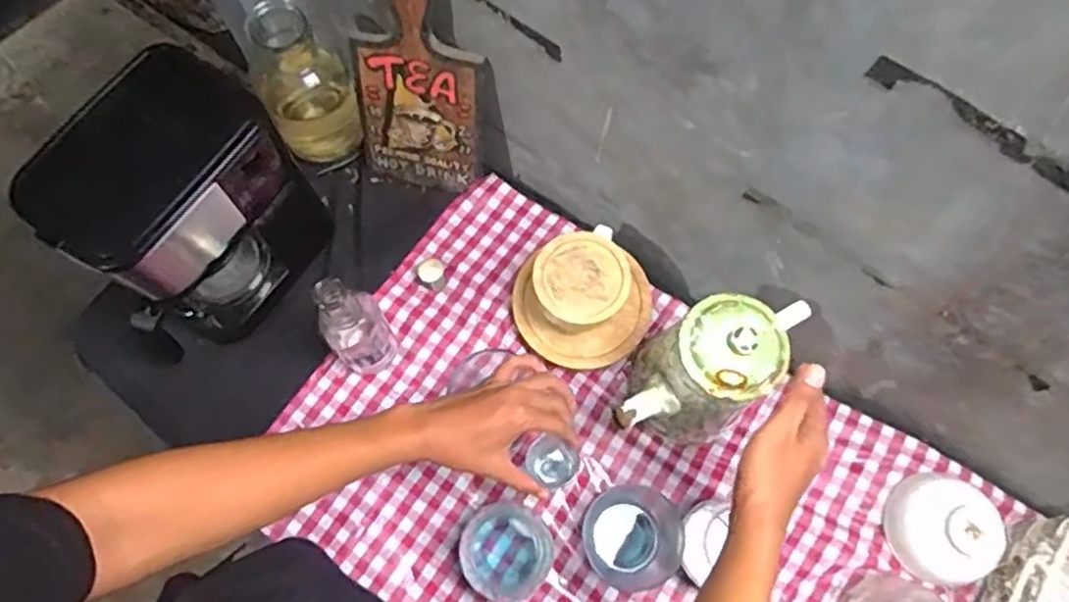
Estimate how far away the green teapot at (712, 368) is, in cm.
67.3
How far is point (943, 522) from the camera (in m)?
0.655
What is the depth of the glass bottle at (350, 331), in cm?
69.8
